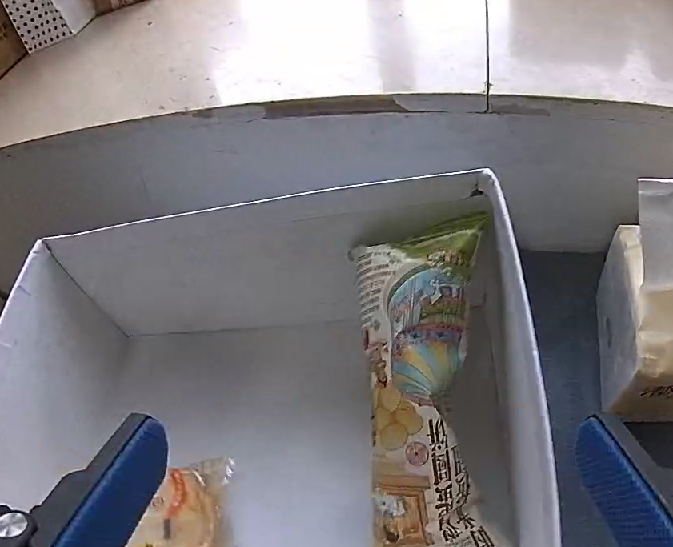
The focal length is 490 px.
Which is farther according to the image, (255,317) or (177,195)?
(177,195)

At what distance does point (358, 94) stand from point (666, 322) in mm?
213

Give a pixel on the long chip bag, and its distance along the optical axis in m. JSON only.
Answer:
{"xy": [432, 404], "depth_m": 0.230}

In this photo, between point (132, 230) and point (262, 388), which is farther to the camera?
point (262, 388)

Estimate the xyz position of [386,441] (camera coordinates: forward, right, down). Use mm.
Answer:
(227, 23, 81)

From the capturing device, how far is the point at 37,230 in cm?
49.5

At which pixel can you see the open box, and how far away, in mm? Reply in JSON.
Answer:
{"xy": [248, 284], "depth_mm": 304}

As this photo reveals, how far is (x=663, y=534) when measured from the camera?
0.06m

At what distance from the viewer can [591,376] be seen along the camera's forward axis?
271 mm

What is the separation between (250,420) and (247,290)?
84 mm

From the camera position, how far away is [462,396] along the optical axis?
0.28 metres

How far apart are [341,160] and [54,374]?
0.24 meters

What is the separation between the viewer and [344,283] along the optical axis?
298 mm

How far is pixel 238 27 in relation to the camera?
1.310ft

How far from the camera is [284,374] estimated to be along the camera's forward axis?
31.9 cm

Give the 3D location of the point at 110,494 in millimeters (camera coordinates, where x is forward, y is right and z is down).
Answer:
(81, -44, 42)

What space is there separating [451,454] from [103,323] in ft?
0.89

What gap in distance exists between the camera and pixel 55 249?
0.29 meters

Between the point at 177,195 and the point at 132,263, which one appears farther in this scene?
the point at 177,195
